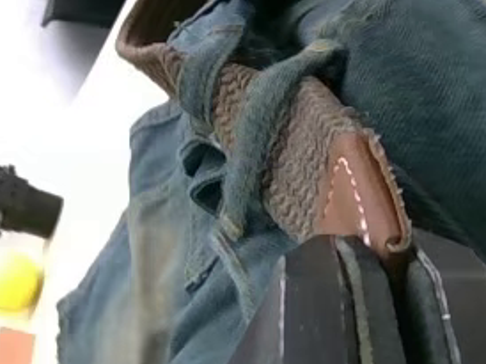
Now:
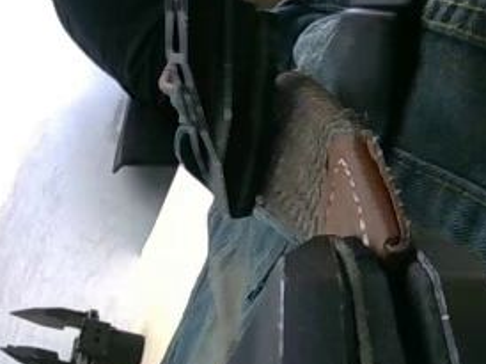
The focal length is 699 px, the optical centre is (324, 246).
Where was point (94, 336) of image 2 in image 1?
[11, 190]
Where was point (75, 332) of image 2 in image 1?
out of view
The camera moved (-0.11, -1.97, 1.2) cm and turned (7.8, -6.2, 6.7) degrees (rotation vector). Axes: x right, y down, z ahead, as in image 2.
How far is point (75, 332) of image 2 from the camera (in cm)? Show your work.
Same point in image 1: out of view, so can't triangulate
Depth by eye ≈ 78.5 cm
